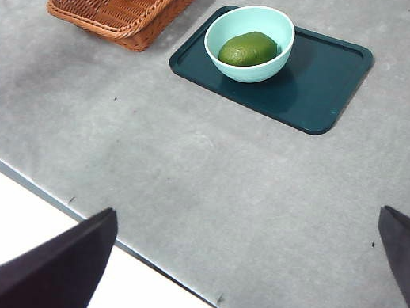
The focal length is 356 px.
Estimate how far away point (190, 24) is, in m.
0.59
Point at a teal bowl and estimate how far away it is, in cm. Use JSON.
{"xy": [226, 24], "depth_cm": 50.4}
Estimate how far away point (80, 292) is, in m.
0.10
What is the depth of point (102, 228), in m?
0.11
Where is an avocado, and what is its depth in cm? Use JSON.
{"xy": [248, 49], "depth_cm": 46.8}
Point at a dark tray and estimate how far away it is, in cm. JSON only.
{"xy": [328, 74], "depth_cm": 49.3}
